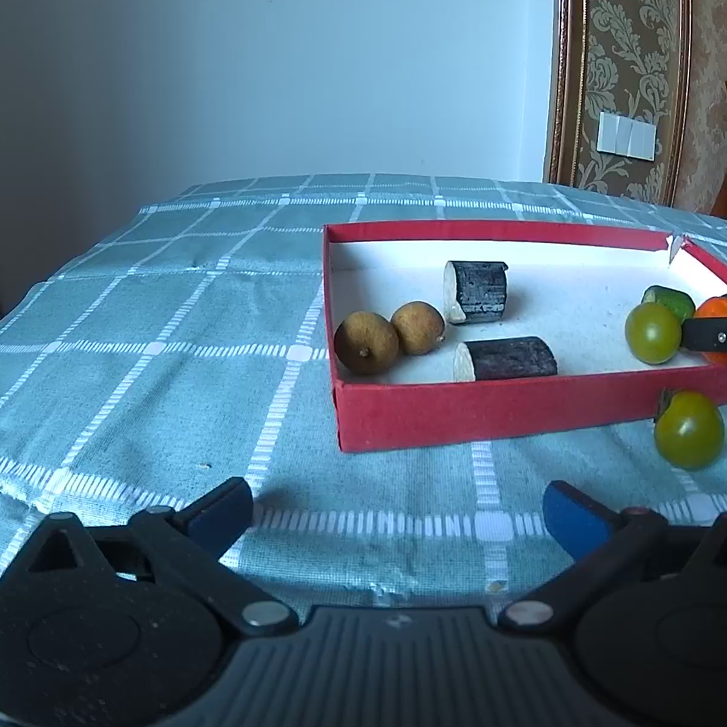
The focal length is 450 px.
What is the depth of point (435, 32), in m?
0.650
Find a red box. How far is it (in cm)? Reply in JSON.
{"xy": [580, 274], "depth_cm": 31.4}
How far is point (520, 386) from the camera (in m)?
0.156
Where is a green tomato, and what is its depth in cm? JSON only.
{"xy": [654, 331], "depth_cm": 20.9}
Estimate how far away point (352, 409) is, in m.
0.154
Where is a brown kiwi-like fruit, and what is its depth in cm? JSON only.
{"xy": [366, 339], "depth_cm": 19.4}
